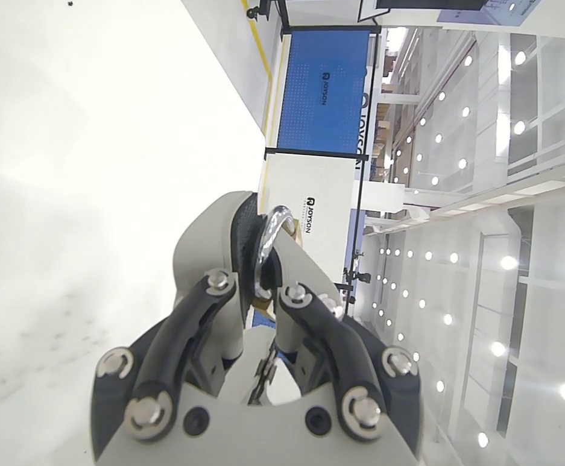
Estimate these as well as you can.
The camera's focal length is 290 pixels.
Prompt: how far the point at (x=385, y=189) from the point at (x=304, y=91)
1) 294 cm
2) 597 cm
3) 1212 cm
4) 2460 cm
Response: 1)

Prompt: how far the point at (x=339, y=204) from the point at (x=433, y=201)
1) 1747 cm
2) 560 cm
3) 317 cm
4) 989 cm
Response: 3)

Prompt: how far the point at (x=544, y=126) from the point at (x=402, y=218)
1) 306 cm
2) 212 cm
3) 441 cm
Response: 1)

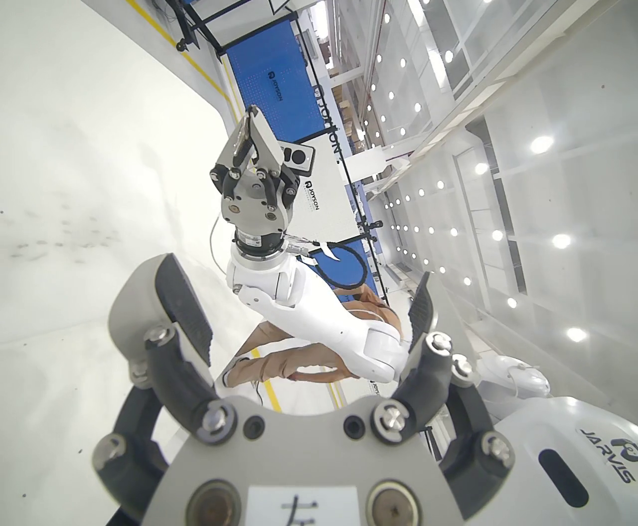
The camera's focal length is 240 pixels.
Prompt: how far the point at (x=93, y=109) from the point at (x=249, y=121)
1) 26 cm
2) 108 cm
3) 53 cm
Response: 1)

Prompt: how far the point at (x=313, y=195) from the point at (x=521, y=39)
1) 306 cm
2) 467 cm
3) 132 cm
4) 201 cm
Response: 1)

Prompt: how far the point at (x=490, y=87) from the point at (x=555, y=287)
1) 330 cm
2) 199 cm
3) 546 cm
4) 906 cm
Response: 1)

